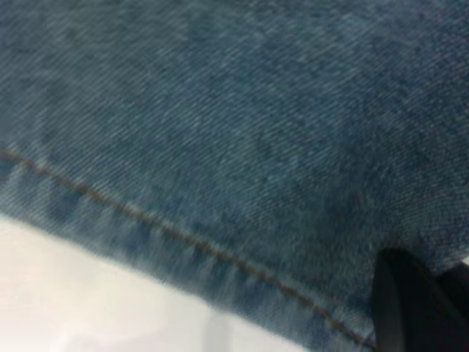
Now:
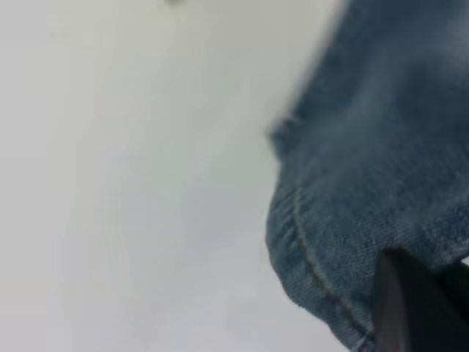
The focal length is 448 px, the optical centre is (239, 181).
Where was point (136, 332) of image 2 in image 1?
out of view
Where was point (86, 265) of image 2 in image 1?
out of view
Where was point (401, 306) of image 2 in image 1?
on the gripper
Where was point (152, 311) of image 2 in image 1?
out of view
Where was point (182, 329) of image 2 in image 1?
out of view
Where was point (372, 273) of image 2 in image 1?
on the gripper
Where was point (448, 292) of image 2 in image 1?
on the gripper
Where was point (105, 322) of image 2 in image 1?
out of view
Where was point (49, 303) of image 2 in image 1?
out of view
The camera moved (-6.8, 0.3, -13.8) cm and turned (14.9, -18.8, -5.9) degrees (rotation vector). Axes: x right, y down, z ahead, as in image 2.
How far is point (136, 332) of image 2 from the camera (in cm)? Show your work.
Same point in image 1: out of view, so can't triangulate
Depth by eye ≈ 27.9 cm
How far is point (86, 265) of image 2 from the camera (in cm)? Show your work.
Same point in image 1: out of view, so can't triangulate
Depth by eye ≈ 28.0 cm
